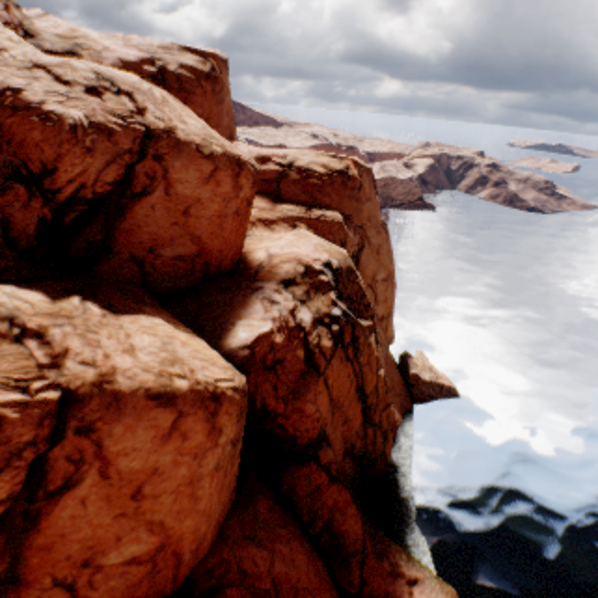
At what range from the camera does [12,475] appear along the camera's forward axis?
21.7m

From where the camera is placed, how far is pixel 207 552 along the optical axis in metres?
28.5

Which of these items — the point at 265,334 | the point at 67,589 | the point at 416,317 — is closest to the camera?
the point at 67,589

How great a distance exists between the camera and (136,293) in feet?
99.5

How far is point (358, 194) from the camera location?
57979mm

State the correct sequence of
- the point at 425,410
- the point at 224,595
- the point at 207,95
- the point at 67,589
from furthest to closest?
the point at 425,410
the point at 207,95
the point at 224,595
the point at 67,589

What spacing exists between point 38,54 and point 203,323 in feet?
57.5

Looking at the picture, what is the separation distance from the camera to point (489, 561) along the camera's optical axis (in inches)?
1479

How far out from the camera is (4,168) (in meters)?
28.0

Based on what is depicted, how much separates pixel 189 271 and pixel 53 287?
36.7ft

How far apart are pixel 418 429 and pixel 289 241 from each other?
20.1 meters

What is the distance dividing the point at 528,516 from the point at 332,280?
20666 mm

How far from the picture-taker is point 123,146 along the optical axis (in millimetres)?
31206

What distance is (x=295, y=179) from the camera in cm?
5424

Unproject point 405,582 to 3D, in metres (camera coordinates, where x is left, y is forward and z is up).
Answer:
(-5.81, 34.06, -14.95)

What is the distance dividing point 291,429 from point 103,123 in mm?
18882

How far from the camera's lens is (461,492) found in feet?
142

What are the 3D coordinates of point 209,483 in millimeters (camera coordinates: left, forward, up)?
(3766, 27146, -7732)

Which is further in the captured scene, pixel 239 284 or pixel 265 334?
pixel 239 284

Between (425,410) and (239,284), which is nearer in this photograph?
(239,284)

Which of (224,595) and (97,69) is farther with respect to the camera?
(97,69)

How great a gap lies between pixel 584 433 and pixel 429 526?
19.6m

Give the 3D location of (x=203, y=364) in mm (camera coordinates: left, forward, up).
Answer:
(4233, 27849, -2785)
